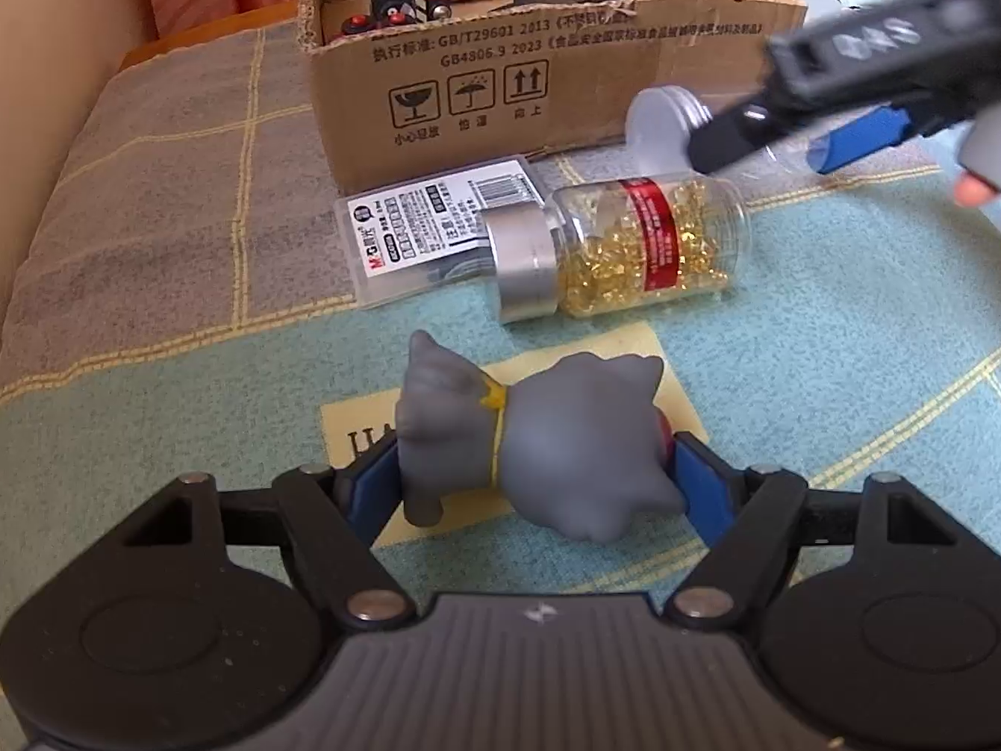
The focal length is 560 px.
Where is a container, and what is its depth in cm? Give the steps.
Pixel: (622, 243)
Edges: (610, 181), (630, 308)
Apparent size = √((630 − 610)² + (308 − 181)²) = 129 px
Physical size ≈ 4.3 cm
Depth = focal length × physical size ÷ apparent size = 560 × 4.3 ÷ 129 = 18.7 cm
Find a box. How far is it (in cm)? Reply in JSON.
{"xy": [478, 85], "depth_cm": 21.4}
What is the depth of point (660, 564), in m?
0.149
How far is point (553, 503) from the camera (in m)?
0.123
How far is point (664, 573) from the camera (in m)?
0.147
